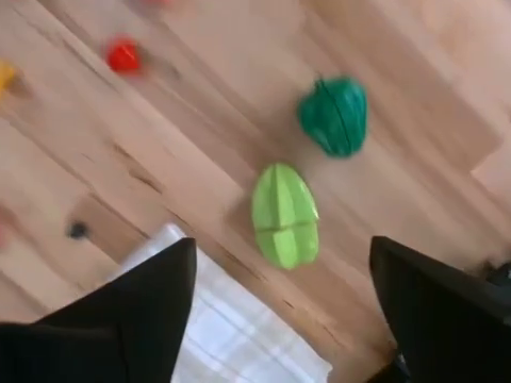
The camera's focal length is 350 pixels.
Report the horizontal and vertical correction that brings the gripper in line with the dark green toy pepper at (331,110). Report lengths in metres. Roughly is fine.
right: 0.04 / up: 0.03
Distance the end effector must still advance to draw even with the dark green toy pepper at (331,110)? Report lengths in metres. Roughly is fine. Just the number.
0.13
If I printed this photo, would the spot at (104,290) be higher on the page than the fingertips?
no
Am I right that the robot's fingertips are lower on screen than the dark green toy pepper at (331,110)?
yes
